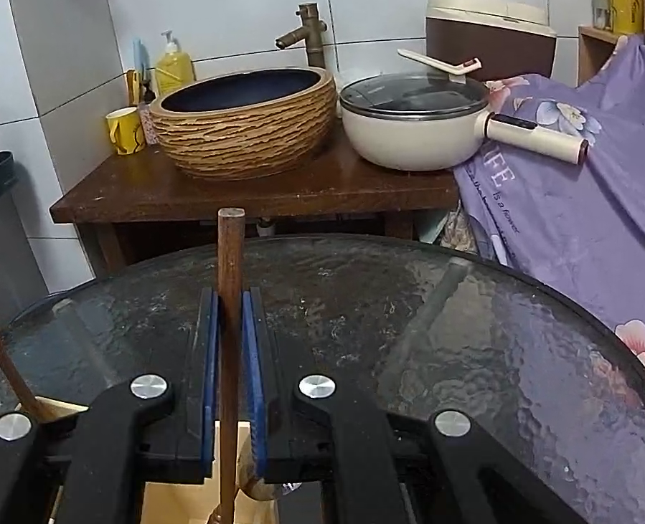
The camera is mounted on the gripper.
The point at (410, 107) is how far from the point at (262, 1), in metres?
They're about 0.553 m apart.
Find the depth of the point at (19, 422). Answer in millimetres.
Approximately 61 mm.
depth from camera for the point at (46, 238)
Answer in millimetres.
That's 902 mm.
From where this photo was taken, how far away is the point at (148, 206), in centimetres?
It's roughly 76.0 cm from the lens.
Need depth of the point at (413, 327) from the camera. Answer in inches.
Somewhere near 18.3 in.
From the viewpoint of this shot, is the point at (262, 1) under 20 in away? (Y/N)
N
